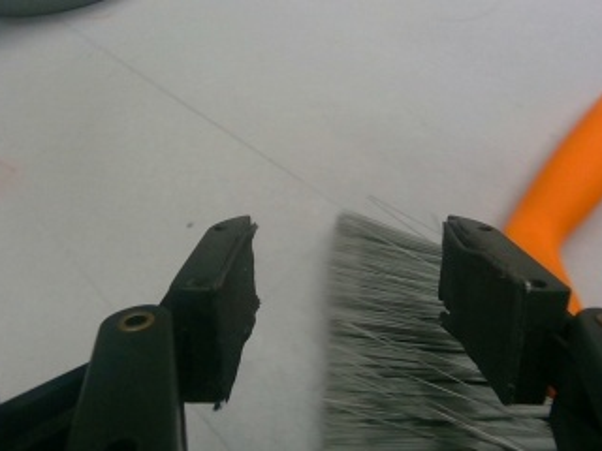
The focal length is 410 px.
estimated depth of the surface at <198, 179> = 0.193 metres
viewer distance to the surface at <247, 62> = 0.235 metres
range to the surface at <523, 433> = 0.122 metres
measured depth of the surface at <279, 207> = 0.178 metres
